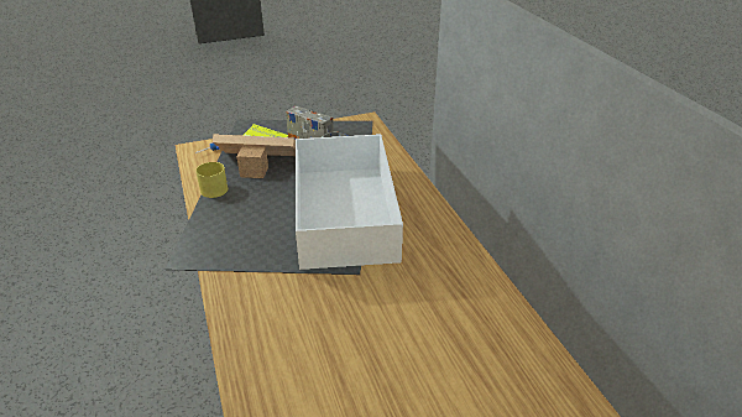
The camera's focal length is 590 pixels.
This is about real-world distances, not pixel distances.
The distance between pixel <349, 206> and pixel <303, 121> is 12 in.
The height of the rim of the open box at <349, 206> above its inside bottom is 3 in.
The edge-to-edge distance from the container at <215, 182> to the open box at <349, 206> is 6 in.
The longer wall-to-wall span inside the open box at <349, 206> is 12 in.
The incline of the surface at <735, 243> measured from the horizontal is 90°.
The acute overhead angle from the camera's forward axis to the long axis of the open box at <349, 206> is 6°.
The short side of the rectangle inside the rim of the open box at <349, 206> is 7 in.
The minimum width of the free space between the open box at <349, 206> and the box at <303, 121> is 4 in.
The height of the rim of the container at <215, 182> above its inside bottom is 2 in.
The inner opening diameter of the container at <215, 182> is 2 in.
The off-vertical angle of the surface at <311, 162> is 0°.
